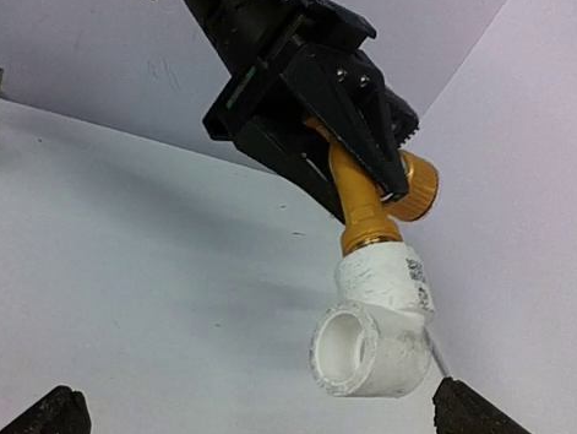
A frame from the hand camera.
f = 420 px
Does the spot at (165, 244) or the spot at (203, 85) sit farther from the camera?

The spot at (203, 85)

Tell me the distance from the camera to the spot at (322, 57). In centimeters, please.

Around 19.2cm

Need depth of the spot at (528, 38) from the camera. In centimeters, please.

Around 64.6cm

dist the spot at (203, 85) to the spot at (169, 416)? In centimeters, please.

Around 49.9cm

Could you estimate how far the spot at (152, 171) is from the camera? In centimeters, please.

Around 59.8cm

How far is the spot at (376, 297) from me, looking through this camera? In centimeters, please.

Around 15.9cm

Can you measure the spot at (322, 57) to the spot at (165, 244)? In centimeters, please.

Around 37.3cm

